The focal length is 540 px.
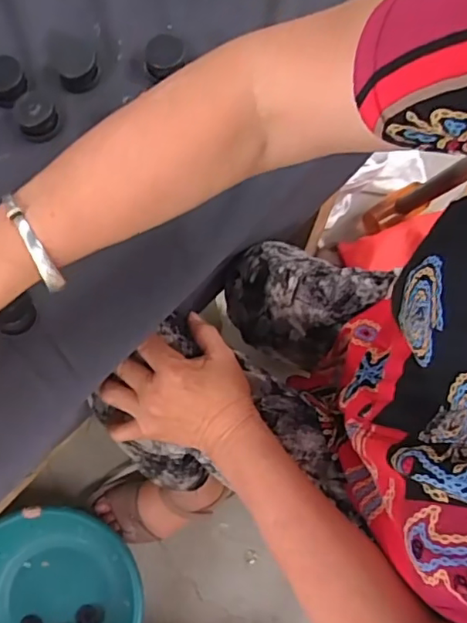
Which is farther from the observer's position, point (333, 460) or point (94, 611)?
point (94, 611)

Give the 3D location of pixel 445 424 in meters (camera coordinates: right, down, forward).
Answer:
(0.126, 0.070, 0.327)

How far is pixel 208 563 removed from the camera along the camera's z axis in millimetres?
786

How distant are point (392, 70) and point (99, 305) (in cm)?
24.5

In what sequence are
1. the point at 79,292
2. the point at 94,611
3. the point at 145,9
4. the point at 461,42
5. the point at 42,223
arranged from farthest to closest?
the point at 94,611
the point at 145,9
the point at 79,292
the point at 42,223
the point at 461,42

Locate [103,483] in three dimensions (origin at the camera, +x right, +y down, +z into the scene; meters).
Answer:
(-0.200, 0.265, 0.788)

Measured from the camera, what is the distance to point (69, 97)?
1.545 ft

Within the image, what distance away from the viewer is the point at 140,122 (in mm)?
315

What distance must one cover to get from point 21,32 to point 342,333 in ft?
1.27

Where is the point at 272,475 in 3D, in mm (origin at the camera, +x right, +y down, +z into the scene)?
(29, 125, 397)

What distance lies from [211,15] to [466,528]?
46.0 centimetres

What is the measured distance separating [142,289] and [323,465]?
216mm

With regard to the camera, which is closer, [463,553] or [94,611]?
[463,553]

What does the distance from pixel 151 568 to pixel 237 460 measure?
0.46 metres

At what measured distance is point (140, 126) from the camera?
0.32 m

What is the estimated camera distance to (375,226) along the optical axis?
98.3cm

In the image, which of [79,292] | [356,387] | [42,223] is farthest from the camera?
[356,387]

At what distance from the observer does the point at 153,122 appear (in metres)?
0.32

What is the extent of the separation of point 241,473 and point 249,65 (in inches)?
10.93

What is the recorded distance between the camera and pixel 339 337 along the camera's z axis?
549 mm

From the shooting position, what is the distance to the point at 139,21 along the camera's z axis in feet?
1.65

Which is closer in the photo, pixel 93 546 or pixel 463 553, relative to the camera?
pixel 463 553

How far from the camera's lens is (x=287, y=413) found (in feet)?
1.57
